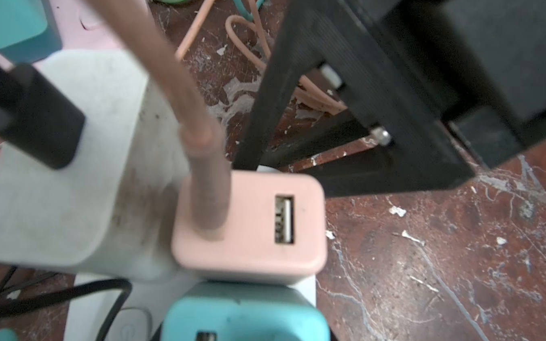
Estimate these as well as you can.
the white socket at column 129, row 332 or the spot at pixel column 420, row 173 in front	spot at pixel column 420, row 173
closer: the pink plug at column 250, row 225 or the spot at pixel column 433, row 216	pink plug at column 250, row 225
depth difference (the spot at pixel column 13, row 20 farther than the spot at pixel column 384, row 70) (centimeters)	4.0
the spot at pixel column 304, row 16/the spot at pixel column 499, row 238 farther from lens	spot at pixel column 499, row 238
distance between the white socket at column 129, row 332 and the pink plug at column 250, row 225 (centimeters)	7.9
estimated depth of the spot at pixel column 417, row 121 (centimeters)	7.3
